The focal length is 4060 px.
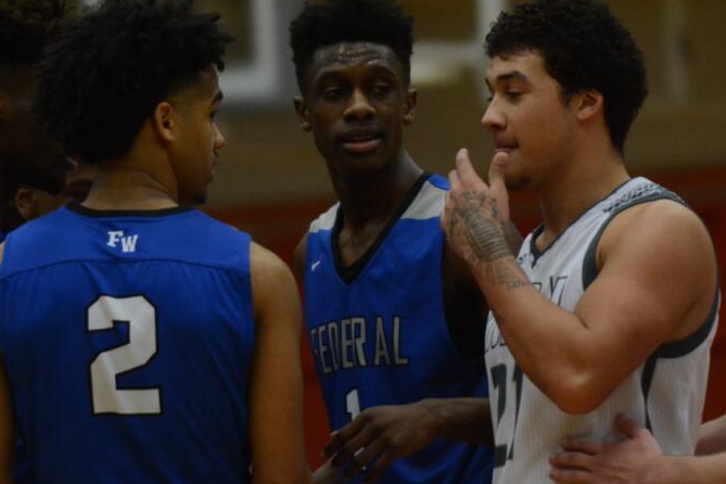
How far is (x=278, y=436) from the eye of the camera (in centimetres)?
768

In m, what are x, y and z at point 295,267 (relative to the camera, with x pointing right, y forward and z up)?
(-0.17, 10.37, -0.07)

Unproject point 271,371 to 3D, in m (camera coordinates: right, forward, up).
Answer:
(-0.17, 7.69, -0.25)

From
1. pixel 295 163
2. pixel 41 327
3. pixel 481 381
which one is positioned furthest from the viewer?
pixel 295 163

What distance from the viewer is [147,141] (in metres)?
7.86

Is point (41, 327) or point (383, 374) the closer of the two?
point (41, 327)

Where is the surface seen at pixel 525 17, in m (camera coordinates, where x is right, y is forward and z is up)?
(0.34, 8.45, 0.47)

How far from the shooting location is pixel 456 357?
9.33m

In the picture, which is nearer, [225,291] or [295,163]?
[225,291]

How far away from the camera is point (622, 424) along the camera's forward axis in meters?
7.97

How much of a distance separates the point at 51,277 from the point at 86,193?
67.7 inches

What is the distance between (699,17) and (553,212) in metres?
20.4

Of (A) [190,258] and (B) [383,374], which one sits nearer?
(A) [190,258]

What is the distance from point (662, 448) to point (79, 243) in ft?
4.18

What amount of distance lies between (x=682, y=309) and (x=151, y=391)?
107cm

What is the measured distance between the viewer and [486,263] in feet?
26.2

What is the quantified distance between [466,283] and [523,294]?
1.47 metres

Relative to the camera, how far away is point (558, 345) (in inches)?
302

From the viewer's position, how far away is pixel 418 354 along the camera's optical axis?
9.33 meters

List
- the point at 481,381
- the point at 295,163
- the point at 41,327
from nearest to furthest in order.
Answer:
the point at 41,327 < the point at 481,381 < the point at 295,163

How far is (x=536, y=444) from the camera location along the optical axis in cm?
819

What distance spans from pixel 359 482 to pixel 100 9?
181cm

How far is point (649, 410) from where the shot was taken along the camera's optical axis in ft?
26.5
